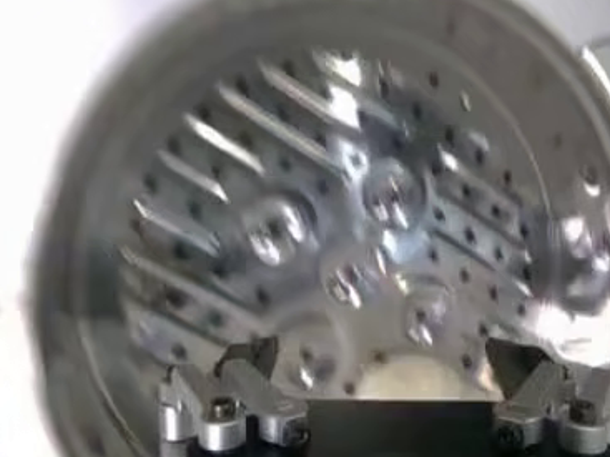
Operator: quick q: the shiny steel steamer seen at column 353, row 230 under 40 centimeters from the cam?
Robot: Yes
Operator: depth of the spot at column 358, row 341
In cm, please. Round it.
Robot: 31 centimeters
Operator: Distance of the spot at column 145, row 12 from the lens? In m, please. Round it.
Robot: 0.42 meters
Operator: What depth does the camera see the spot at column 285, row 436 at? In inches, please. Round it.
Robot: 5 inches
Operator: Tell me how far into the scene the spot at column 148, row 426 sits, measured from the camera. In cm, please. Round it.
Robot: 28 centimeters
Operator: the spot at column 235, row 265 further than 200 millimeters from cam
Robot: Yes
